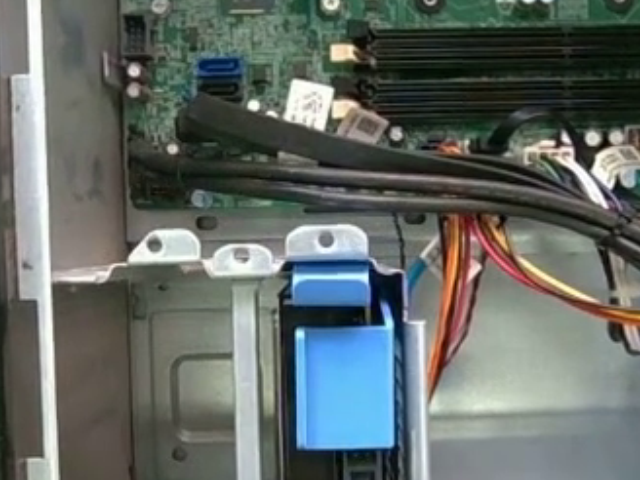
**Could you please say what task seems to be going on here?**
Someone or something seems to be working on the inside of a desktop computer, perhaps to service or take apart its components.

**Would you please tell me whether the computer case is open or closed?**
The computer case is open, with its insides exposed.

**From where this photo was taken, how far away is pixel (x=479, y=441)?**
0.320 meters, roughly.

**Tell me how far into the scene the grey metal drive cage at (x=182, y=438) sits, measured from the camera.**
0.317 meters or so.

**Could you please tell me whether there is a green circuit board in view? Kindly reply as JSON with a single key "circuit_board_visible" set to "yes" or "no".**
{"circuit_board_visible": "yes"}

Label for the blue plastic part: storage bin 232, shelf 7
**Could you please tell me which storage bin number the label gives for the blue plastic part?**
The label gives storage bin 232.

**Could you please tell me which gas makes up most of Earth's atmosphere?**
Nitrogen

